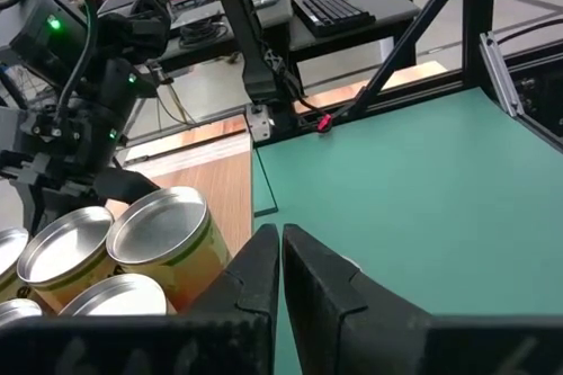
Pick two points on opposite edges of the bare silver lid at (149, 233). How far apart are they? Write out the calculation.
Physical span ≈ 6.4 cm
Opposite edges: (119, 261), (196, 191)
Apparent span = √((196 − 119)² + (261 − 191)²) = 104 px
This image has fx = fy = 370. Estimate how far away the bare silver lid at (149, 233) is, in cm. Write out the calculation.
Depth = focal length × physical span / apparent span = 370 × 6.4 / 104 = 22.8 cm
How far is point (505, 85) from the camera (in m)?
0.597
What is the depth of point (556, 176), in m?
0.463
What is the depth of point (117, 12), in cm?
34.7
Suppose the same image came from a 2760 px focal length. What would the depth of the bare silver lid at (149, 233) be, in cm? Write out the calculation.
Depth = focal length × physical span / apparent span = 2760 × 6.4 / 104 = 169.8 cm
